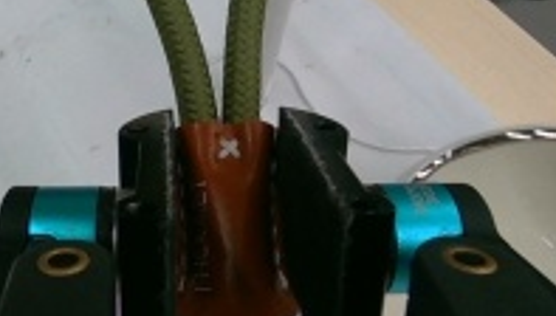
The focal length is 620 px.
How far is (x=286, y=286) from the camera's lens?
0.317 feet

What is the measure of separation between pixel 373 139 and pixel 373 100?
0.085 feet

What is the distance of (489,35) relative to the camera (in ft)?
1.36

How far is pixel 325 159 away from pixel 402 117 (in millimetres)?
272

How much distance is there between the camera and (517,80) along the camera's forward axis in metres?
0.40

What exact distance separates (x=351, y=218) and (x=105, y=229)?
32mm

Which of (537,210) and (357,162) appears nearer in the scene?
(537,210)

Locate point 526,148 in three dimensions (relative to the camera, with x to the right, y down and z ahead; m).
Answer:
(0.084, -0.004, 0.231)

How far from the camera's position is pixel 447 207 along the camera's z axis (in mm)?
86

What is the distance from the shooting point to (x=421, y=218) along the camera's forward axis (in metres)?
0.08

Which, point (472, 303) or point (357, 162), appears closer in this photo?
point (472, 303)

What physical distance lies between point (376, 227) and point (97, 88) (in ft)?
0.91

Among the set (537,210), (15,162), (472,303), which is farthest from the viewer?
(15,162)

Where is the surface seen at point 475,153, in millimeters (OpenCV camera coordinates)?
(67, -2, 231)

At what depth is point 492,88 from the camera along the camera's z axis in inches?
15.46

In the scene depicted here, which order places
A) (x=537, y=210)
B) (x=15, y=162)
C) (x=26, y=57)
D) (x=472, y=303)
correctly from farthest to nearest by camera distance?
(x=26, y=57) → (x=15, y=162) → (x=537, y=210) → (x=472, y=303)

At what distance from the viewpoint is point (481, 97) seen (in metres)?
0.39

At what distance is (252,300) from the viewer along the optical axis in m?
0.09

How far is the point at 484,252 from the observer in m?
0.08

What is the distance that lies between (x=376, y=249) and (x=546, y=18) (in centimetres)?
137.7

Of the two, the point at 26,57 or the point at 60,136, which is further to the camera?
the point at 26,57

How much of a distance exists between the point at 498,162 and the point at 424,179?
0.03 meters

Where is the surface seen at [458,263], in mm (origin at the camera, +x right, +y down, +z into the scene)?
(20, 12, 76)
